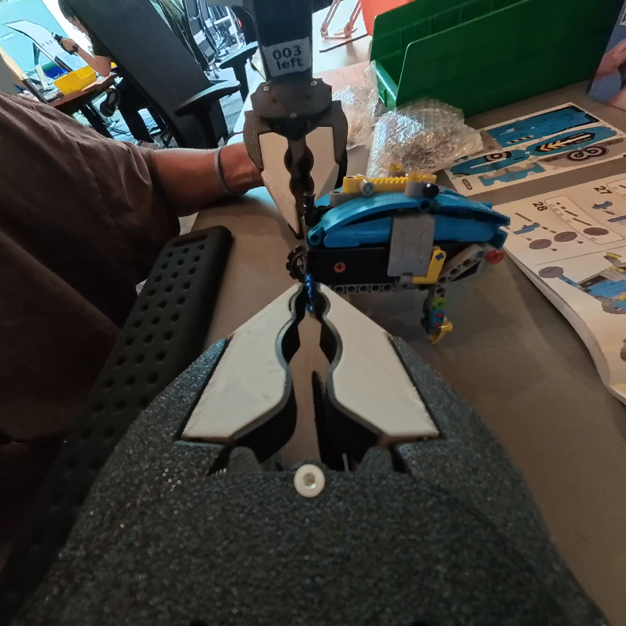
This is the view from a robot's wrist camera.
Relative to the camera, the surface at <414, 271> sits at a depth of 0.155 meters.
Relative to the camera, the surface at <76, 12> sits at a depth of 0.766 meters.
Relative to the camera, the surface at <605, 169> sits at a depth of 0.252 meters.
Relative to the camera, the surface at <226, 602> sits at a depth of 0.038 meters.
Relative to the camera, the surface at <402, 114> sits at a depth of 0.332 meters.
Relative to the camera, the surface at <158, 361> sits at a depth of 0.240 meters.
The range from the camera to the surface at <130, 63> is 0.875 meters.
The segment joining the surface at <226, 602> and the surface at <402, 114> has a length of 0.433 meters.
